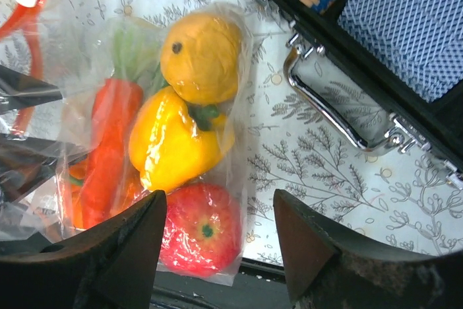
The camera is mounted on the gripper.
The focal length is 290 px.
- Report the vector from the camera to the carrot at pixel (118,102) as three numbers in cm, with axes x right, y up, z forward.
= [-8.8, 5.1, 24.3]
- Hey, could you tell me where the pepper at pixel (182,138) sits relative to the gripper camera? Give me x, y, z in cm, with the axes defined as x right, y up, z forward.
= [-2.8, 1.6, 20.4]
